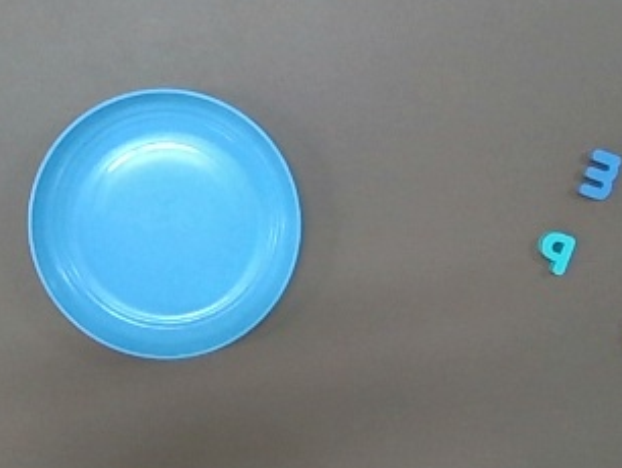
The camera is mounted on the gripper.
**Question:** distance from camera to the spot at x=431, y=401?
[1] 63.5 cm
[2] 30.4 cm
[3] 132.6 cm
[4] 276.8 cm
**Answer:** [1] 63.5 cm

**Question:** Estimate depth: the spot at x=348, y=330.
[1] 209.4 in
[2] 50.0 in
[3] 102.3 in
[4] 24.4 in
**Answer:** [4] 24.4 in

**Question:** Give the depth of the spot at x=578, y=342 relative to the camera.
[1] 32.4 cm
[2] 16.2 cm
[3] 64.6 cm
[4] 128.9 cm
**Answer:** [3] 64.6 cm

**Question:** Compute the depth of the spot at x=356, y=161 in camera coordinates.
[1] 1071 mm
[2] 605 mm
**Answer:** [2] 605 mm

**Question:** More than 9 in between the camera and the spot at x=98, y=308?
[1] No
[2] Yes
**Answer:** [2] Yes

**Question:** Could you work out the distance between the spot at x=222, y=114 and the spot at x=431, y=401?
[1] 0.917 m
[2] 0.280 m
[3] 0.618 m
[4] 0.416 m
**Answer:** [2] 0.280 m

